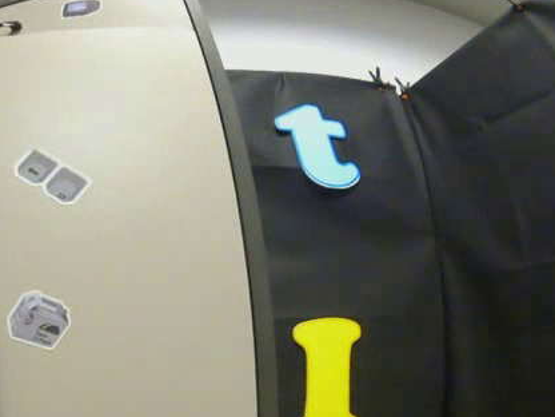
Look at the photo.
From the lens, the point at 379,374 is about 88.2 centimeters away.
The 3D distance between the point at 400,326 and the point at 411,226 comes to 26.6 centimeters.
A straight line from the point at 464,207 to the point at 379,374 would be 47.6 centimeters long.
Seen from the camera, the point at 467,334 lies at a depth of 87.6 centimeters.
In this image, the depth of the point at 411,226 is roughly 102.4 centimeters.
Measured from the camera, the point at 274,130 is 111.1 centimeters away.
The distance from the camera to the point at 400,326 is 92.7 centimeters.
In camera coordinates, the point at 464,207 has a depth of 96.8 centimeters.
